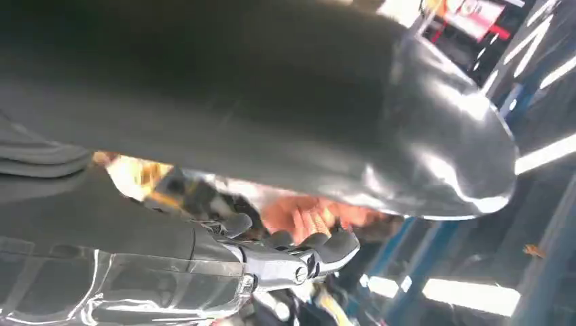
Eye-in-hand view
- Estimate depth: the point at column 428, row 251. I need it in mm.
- Roughly 3987 millimetres from the viewpoint.
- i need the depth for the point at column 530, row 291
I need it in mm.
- 1970 millimetres or so.
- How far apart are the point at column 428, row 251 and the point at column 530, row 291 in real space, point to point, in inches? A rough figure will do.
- Best guess: 81 inches.
